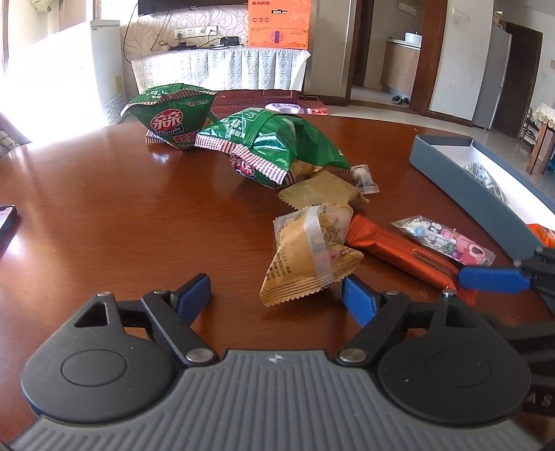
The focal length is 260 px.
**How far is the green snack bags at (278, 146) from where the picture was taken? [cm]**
19.7 cm

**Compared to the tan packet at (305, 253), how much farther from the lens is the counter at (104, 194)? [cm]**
10.0 cm

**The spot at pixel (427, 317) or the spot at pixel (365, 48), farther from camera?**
the spot at pixel (365, 48)

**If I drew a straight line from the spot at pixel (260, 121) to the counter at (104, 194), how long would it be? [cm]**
18.6 cm

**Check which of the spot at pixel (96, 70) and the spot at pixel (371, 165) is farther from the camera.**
the spot at pixel (96, 70)

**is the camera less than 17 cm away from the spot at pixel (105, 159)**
no

